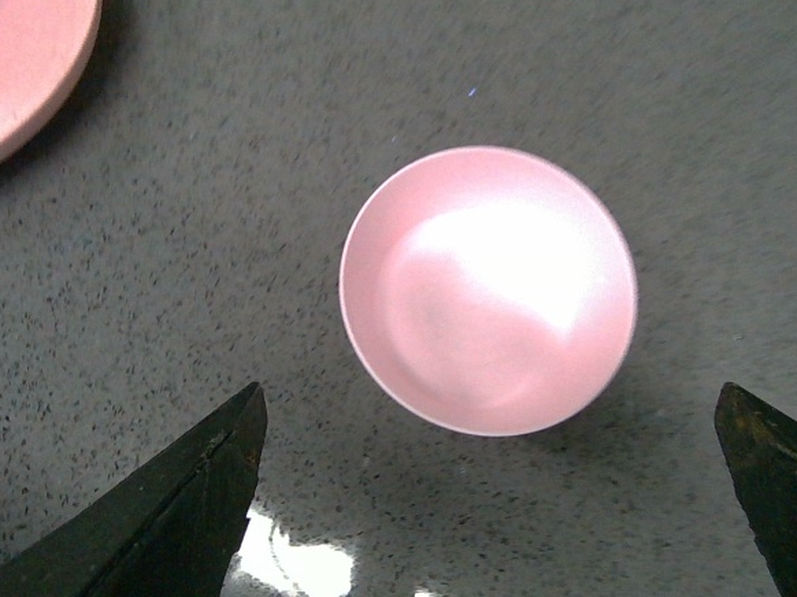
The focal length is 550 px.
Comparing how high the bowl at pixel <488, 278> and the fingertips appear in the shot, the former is higher.
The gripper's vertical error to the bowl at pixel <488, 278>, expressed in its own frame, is 6.4 cm down.
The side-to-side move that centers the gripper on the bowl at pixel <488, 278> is 1.7 cm to the right.
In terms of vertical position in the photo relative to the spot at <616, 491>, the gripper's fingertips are further up.
